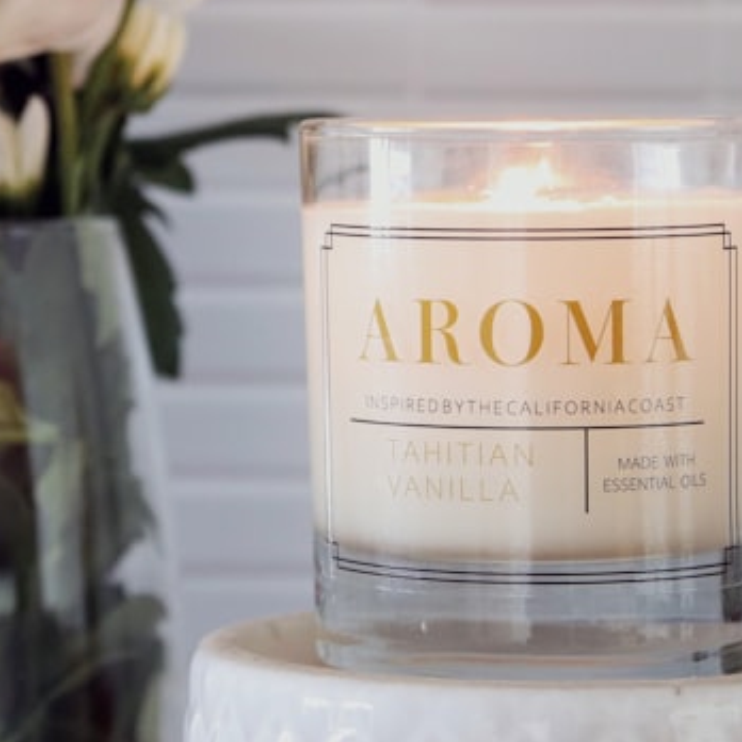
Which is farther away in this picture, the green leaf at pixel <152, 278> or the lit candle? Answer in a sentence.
The green leaf, it's more distant.
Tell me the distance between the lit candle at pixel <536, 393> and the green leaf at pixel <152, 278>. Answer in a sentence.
I'd say 16 cm.
